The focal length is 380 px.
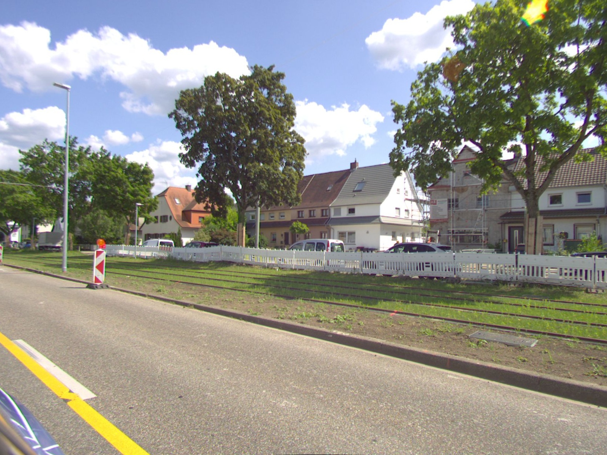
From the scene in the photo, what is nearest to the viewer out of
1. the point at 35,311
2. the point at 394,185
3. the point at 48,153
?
the point at 35,311

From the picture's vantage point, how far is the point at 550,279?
11995mm

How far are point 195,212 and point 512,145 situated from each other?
162 feet

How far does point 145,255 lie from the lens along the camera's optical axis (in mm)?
31998

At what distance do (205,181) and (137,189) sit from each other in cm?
1222

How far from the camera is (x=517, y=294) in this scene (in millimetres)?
10805

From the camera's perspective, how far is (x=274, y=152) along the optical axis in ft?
76.6

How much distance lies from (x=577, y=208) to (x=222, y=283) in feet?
85.1

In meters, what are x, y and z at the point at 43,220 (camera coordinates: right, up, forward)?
(-37.56, 0.96, 56.57)

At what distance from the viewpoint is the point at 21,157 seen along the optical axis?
148 ft

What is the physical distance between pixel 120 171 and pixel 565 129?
34.4 metres

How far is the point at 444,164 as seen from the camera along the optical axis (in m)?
14.3

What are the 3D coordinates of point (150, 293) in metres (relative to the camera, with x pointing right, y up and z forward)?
(-4.19, -1.76, 10.61)

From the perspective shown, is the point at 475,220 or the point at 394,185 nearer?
the point at 475,220

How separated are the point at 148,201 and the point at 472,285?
31.3 m

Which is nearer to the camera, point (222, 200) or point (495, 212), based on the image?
point (222, 200)

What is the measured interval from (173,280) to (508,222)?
2499 centimetres

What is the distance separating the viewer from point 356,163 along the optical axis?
45514 mm

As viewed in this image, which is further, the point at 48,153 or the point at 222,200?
the point at 48,153

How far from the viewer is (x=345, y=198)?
42171 mm

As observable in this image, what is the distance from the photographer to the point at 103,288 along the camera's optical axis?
1198 centimetres

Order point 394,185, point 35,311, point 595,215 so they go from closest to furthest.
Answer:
point 35,311
point 595,215
point 394,185

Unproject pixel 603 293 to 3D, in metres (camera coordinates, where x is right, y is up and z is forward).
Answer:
(8.57, -1.83, 10.45)
